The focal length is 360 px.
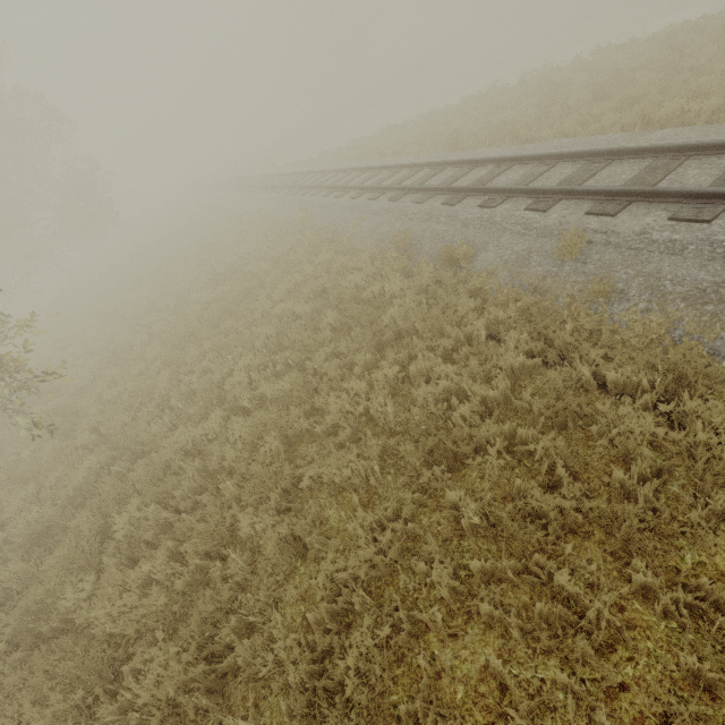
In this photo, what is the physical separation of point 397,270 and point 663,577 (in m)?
6.67

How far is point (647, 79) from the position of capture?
35.1 ft

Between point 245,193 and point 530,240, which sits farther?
point 245,193

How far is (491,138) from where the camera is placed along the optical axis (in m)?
12.9

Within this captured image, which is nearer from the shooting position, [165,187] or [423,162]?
[423,162]

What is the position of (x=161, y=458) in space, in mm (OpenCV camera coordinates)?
(-3525, 1678, 6355)

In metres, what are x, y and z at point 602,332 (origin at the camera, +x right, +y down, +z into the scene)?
(3.19, -0.40, 4.83)

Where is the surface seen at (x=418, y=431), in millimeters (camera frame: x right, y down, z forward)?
(719, 879, 4648)

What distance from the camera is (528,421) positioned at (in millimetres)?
4438

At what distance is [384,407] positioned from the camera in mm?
5125

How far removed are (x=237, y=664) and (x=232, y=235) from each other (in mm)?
16738

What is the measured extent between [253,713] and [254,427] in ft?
11.2

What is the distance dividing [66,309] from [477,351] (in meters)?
23.7

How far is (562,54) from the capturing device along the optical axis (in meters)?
22.2

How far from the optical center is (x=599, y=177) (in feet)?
22.6

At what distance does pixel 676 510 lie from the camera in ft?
10.8

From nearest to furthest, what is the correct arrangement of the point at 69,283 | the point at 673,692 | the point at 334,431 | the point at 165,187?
the point at 673,692 < the point at 334,431 < the point at 69,283 < the point at 165,187

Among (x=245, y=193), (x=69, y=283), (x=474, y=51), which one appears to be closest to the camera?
(x=245, y=193)

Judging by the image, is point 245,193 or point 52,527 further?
point 245,193

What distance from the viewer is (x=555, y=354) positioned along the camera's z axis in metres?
4.98

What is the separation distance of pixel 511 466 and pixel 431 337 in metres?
2.48

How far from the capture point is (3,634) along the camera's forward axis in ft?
16.5

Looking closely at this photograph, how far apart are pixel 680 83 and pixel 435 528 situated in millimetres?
12318
